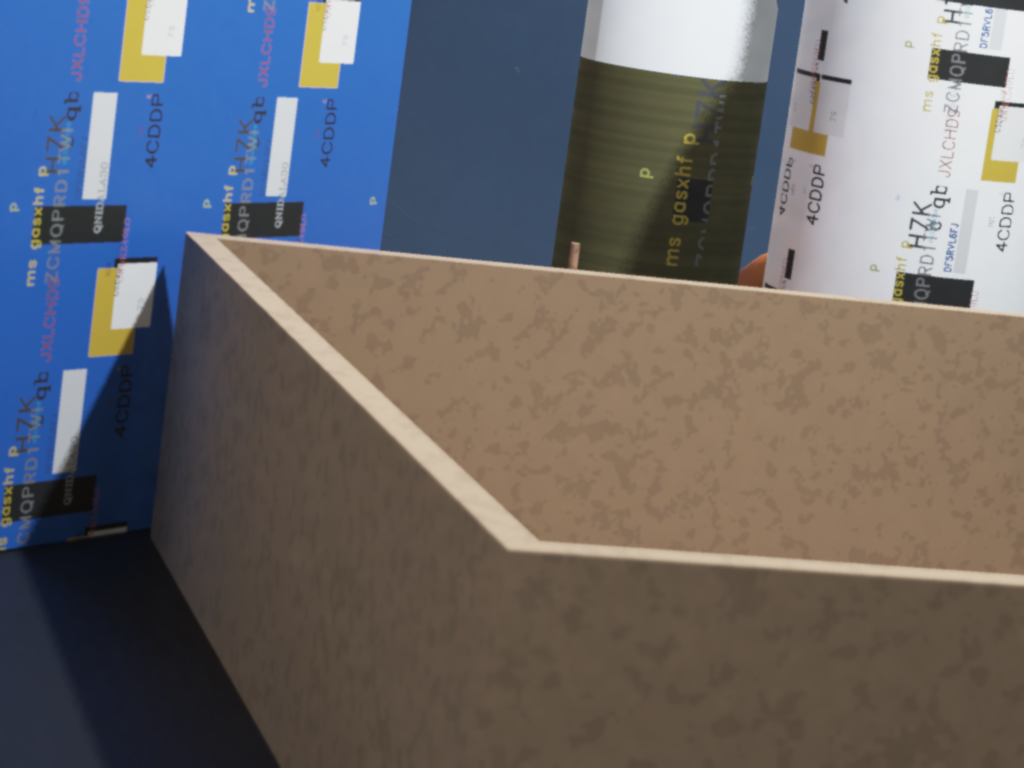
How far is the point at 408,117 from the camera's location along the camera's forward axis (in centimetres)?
137.5

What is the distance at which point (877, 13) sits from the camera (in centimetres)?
81.3

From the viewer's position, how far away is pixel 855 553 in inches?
29.64

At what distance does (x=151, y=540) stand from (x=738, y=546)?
5.87 inches

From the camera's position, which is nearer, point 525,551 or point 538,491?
point 525,551

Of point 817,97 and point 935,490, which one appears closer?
point 935,490

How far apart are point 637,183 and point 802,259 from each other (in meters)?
0.093

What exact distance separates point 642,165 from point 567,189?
32 millimetres

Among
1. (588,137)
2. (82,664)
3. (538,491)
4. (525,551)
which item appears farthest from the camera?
(588,137)

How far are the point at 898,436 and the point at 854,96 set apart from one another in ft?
0.381

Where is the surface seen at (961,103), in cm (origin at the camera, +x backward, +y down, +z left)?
(-81.1, -7.8, -12.4)

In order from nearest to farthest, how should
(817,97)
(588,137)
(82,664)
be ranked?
(82,664) < (817,97) < (588,137)

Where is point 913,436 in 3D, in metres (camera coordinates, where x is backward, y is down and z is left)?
(-0.750, 0.013, -0.103)

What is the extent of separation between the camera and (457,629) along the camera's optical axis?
17.18 inches

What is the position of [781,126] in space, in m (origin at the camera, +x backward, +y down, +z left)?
(-1.300, -0.114, -0.119)

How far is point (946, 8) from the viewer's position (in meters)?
0.806

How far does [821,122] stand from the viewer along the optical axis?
82.7cm

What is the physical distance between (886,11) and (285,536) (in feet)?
1.048

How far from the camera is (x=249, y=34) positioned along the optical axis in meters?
0.708

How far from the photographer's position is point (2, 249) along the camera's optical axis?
0.655 m

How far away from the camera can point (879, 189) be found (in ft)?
2.680

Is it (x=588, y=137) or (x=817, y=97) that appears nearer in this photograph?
(x=817, y=97)

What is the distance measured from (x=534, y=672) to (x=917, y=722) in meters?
0.060
